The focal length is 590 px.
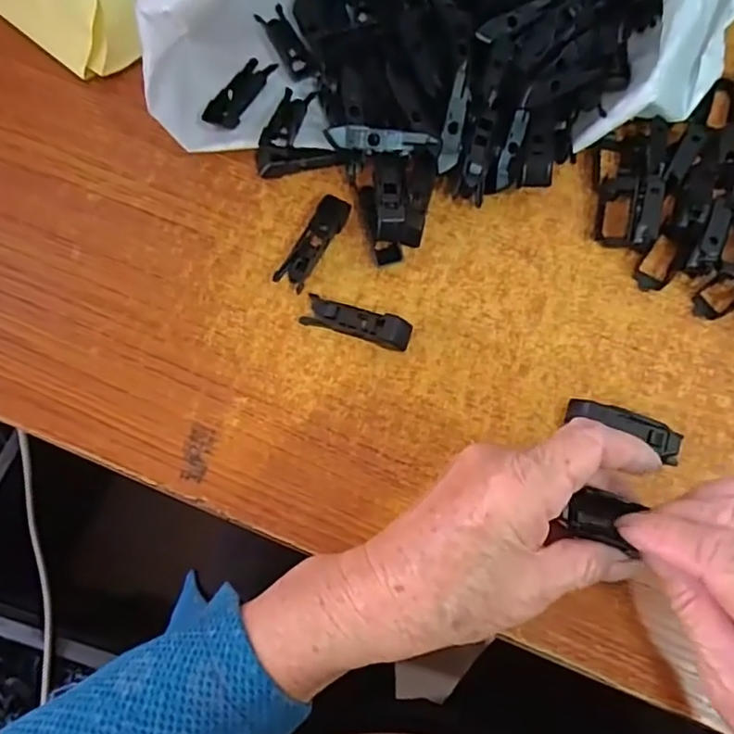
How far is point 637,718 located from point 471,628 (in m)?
0.291

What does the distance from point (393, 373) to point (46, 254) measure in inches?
9.20

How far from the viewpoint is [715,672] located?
0.733ft

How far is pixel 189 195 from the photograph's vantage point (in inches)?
15.50

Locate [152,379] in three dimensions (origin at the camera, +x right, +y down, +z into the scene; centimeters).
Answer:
(-13.1, 0.8, 36.1)

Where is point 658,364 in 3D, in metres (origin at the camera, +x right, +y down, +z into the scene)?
(0.182, -0.001, 0.368)

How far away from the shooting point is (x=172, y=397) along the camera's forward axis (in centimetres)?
35.8

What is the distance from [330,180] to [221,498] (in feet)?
0.714

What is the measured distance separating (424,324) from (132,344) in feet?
0.599

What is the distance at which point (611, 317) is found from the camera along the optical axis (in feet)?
1.230

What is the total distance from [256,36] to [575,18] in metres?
0.217

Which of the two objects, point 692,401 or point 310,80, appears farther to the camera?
point 310,80

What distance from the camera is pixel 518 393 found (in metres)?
0.363

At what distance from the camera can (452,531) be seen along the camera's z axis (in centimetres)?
23.1

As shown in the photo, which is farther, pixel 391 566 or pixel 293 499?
pixel 293 499

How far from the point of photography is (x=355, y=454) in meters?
0.354

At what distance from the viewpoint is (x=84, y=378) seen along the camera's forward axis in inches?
14.19

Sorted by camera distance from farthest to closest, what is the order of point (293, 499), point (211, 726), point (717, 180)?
point (717, 180) > point (293, 499) > point (211, 726)

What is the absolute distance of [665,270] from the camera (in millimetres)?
384

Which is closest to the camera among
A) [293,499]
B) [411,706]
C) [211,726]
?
[211,726]

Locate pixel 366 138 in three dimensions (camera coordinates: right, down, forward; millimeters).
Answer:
(0, -136, 353)

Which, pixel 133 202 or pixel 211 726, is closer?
pixel 211 726

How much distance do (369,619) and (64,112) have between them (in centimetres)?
38.8
